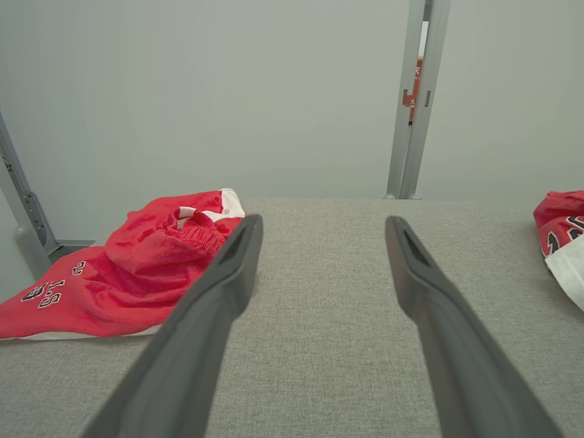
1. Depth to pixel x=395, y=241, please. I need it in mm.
92 mm.
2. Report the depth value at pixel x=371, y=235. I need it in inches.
14.5 in.
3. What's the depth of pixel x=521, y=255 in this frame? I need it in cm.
32.4 cm.
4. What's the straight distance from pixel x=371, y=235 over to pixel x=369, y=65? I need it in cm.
45.1 cm.
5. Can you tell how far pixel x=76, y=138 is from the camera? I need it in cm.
76.5 cm.
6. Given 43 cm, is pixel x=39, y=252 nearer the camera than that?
No.
